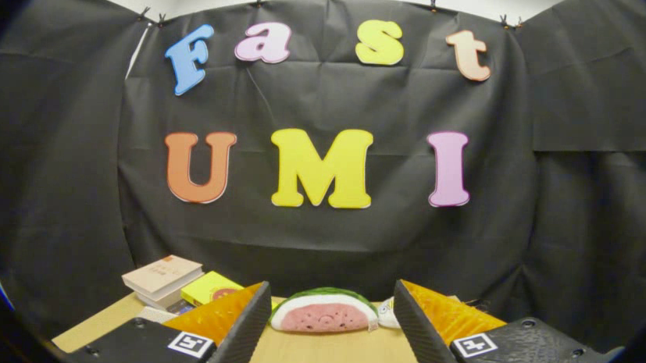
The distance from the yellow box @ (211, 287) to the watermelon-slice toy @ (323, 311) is 339 millimetres.
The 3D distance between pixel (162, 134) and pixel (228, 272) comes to 657 millimetres.
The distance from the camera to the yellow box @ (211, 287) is 630 millimetres.
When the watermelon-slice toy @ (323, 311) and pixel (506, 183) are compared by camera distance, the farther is pixel (506, 183).
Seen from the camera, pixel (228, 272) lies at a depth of 850 millimetres.
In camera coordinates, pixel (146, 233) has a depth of 861 millimetres.
